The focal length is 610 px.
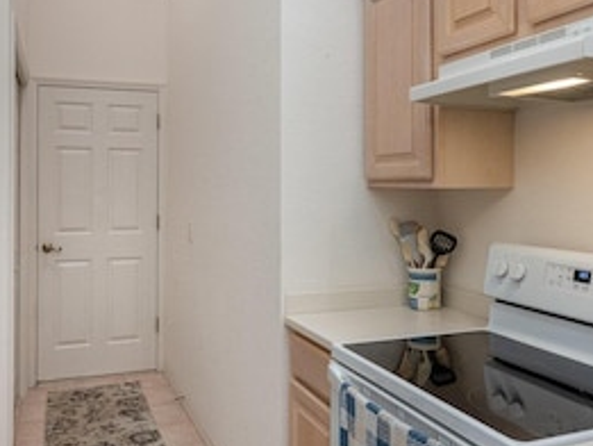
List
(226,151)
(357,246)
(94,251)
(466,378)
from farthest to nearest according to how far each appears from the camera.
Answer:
(94,251) > (226,151) > (357,246) > (466,378)

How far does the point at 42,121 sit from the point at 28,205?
23.3 inches

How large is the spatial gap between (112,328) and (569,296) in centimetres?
354

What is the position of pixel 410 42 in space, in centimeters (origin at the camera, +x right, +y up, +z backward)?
(39, 62, -203)

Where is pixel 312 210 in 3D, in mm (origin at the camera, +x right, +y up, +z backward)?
(61, 56, -2277)

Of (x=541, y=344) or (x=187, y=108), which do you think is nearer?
(x=541, y=344)

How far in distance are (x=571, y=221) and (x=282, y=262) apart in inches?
39.0

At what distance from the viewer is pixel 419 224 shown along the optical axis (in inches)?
96.1

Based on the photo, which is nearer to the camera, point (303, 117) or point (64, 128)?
point (303, 117)

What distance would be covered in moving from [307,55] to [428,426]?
141 centimetres

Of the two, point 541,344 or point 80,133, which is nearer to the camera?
point 541,344

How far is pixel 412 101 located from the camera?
1.91 meters

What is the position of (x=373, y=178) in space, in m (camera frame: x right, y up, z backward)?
(0.29, 0.18, -2.27)

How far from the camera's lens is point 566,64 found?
4.30ft

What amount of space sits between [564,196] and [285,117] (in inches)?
39.2

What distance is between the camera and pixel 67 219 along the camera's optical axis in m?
4.34

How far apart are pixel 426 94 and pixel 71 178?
10.7ft

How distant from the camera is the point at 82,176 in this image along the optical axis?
171 inches

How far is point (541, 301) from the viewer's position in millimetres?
1789

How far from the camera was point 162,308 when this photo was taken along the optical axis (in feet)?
15.0

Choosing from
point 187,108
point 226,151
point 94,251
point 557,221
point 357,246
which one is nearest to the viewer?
point 557,221

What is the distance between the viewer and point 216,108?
10.0 feet

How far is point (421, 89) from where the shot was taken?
177cm
